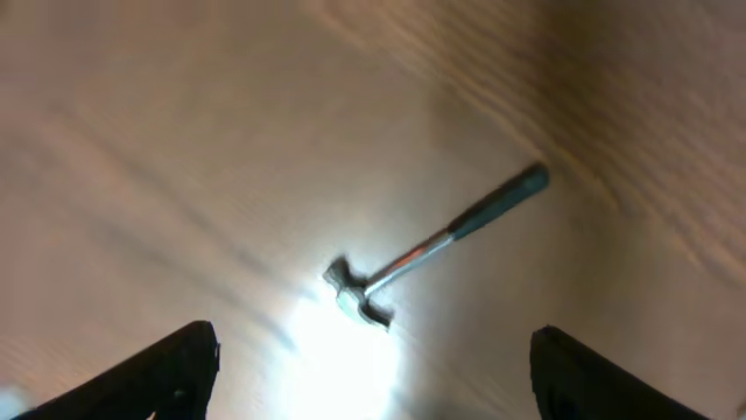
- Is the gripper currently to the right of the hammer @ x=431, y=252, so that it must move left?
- nope
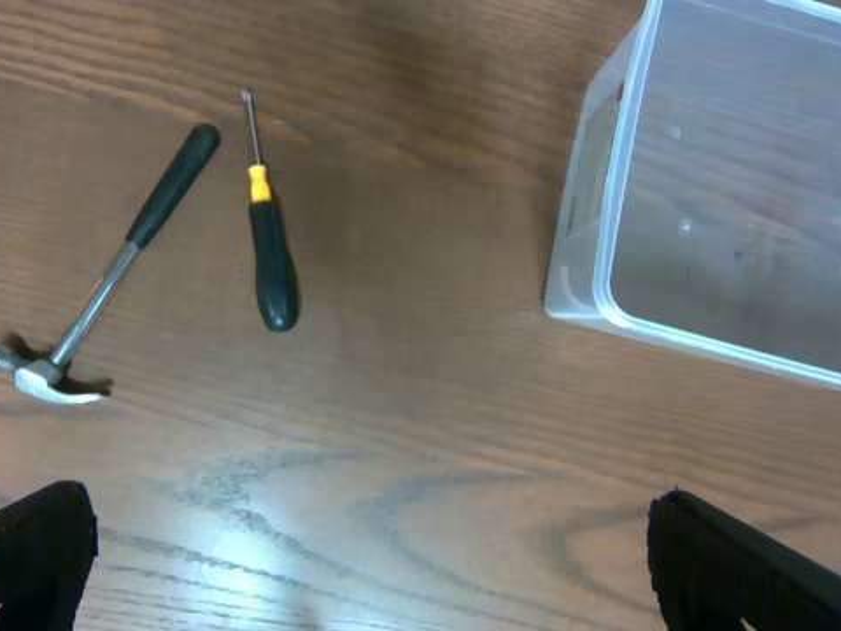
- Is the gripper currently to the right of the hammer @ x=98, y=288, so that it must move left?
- yep
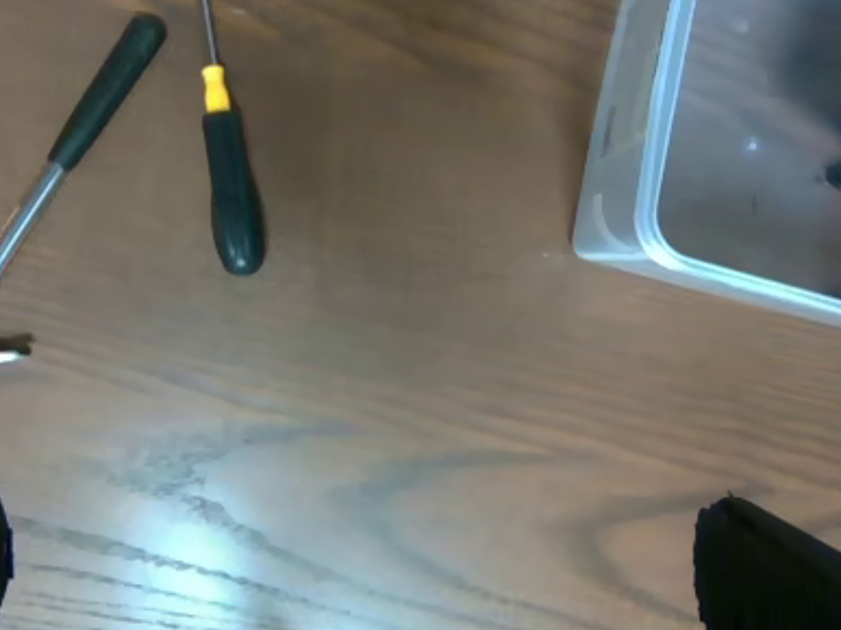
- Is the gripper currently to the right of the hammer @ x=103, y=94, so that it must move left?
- yep
